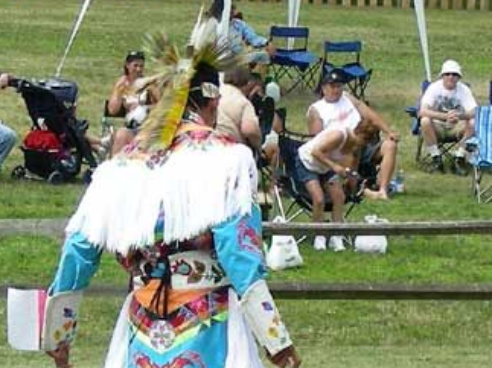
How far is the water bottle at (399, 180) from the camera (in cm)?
1871.9
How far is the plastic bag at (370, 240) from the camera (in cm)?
1532.8
